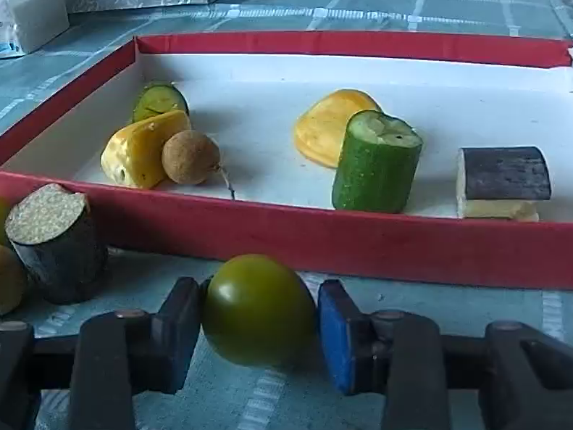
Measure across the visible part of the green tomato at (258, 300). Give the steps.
Real span ≈ 3.0 cm
Edges: (258, 254), (258, 366)
Span in pixels = 366 - 254 = 112 px
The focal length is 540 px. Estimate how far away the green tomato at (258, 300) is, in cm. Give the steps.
Distance = focal length * real span / span in pixels = 540 * 3.0 / 112 = 14.5 cm
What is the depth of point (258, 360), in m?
0.14
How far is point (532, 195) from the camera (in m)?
0.19
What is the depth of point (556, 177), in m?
0.24
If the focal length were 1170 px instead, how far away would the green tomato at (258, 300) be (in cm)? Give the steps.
Distance = focal length * real span / span in pixels = 1170 * 3.0 / 112 = 31.3 cm
